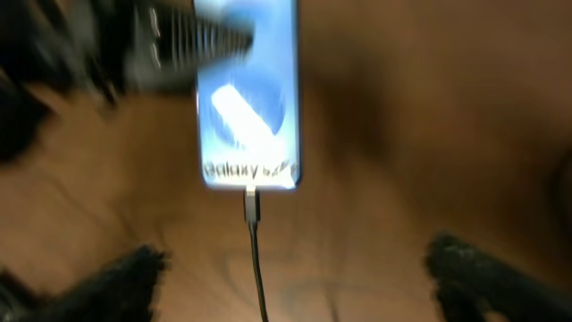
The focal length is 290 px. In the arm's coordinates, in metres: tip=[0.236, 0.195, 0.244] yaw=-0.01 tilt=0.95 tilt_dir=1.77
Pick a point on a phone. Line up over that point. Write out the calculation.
Phone: at (247, 86)
Spot straight below the gripper: (347, 299)
Gap right in the image ≈ -0.037 m
Gap up in the image ≈ 0.121 m
Image right, in the arm's axes = (cos(yaw), sin(yaw)) = (cos(-0.01), sin(-0.01)) = (1.000, -0.010)
Image up, in the arm's axes = (-sin(yaw), cos(yaw)) = (0.010, 1.000)
Move = gap right × image right + gap up × image up = -0.037 × (1.000, -0.010) + 0.121 × (0.010, 1.000) = (-0.036, 0.121) m
Goal = tip + move = (0.236, 0.195) + (-0.036, 0.121) = (0.200, 0.316) m
Distance to move = √((-0.036)² + 0.121²) = 0.126 m
Lined up before the move (within 0.02 m)? 0.126 ≥ 0.02, so no
